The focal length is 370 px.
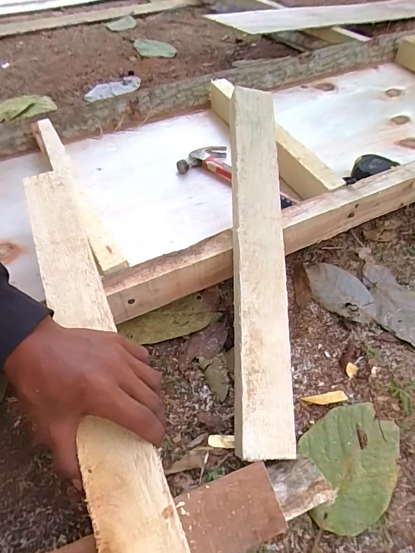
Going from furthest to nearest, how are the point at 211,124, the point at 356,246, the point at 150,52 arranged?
the point at 150,52 → the point at 211,124 → the point at 356,246

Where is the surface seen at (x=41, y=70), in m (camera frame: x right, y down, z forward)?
(-0.500, -0.620, 1.101)

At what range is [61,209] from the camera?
1.562ft

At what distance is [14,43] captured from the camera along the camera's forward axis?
131.5cm

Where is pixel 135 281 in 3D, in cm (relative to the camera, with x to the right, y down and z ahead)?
(-9.0, 0.6, 45.7)

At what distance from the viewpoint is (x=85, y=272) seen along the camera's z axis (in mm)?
418

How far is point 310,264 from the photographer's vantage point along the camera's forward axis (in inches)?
23.66

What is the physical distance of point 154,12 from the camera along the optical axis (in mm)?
1404

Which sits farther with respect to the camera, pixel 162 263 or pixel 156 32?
pixel 156 32

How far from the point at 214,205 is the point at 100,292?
299 millimetres

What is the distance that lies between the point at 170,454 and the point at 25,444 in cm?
17.2

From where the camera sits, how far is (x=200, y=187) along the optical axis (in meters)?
0.663

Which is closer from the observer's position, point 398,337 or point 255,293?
point 255,293

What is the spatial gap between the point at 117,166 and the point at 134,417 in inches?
20.61

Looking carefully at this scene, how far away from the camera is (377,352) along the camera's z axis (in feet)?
1.631

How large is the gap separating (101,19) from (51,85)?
20.82 inches

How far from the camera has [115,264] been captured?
1.557 feet

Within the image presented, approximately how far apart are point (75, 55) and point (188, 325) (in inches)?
44.16

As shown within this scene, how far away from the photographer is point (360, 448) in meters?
0.411

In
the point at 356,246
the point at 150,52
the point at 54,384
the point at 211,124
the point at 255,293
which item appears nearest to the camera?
the point at 54,384

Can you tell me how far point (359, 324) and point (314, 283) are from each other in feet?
0.303

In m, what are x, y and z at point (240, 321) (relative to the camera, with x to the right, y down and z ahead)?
(0.038, 0.052, 0.423)

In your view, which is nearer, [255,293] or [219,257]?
[255,293]
